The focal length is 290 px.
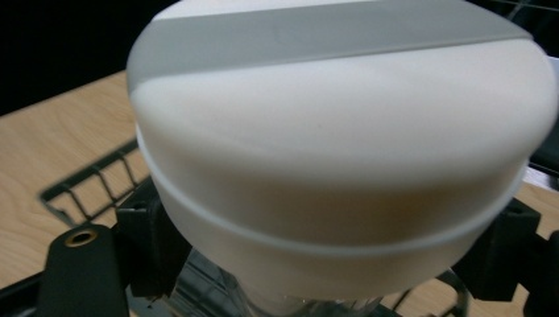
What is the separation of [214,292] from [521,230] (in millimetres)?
201

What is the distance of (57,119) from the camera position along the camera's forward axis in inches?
15.67

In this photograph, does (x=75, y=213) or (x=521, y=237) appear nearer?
(x=521, y=237)

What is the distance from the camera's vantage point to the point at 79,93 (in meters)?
0.456

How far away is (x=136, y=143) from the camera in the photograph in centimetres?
21.7

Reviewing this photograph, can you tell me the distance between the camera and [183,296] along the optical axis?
0.215 m

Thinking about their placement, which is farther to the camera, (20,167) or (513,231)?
(20,167)

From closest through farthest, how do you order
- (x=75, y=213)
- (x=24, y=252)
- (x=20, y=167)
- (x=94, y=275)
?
(x=94, y=275)
(x=24, y=252)
(x=75, y=213)
(x=20, y=167)

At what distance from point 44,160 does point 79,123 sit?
0.252ft

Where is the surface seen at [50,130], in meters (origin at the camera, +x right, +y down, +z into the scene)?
(-0.305, -0.038, 0.380)

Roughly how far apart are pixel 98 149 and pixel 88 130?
0.169ft

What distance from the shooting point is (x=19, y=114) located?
0.405 metres

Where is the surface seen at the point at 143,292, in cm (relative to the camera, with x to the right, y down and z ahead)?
(-3.5, 3.4, 7.3)

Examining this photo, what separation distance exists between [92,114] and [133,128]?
78mm

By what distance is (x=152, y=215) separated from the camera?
67 mm

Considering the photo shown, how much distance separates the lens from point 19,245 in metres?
0.254

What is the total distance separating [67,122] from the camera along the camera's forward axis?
0.396 metres
